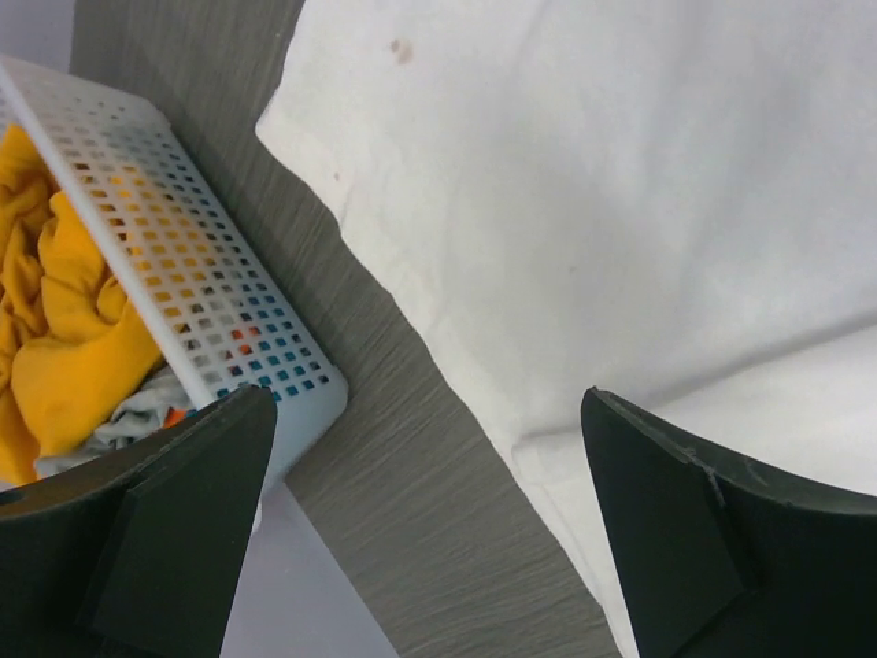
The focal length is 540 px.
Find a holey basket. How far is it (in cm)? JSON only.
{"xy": [226, 329], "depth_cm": 29.7}
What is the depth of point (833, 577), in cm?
5.7
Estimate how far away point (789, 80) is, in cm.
16.7
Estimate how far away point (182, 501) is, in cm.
9.5
